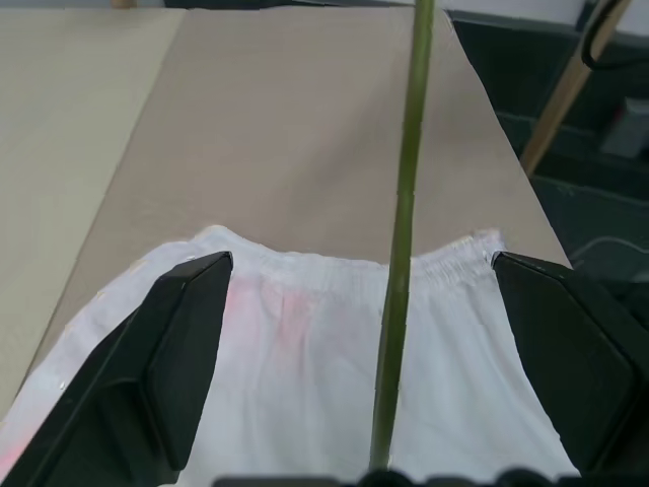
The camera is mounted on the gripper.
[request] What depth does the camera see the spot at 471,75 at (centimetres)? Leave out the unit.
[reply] 47.7
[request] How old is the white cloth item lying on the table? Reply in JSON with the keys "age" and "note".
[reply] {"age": null, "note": "The photo doesn't show how old the white cloth item is, so I can't tell."}
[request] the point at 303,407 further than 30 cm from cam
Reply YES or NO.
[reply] NO
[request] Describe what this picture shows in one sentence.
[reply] A white cloth item with a gathered edge and pinkish stains lies on a beige surface between two black gripper fingers, with a long thin green stem-like object running up the middle of the view.
